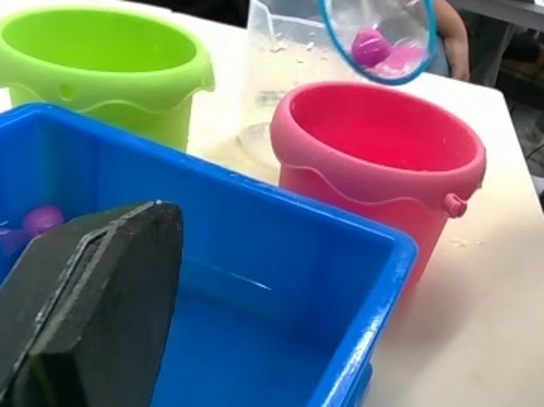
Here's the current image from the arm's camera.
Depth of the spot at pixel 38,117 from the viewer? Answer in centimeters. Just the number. 28.9
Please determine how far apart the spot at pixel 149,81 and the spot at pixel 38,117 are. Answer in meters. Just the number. 0.054
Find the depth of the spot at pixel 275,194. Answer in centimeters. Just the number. 25.2
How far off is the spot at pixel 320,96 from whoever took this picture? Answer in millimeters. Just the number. 335
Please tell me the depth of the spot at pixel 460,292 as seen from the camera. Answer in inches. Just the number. 13.2
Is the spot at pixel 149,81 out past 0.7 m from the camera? No
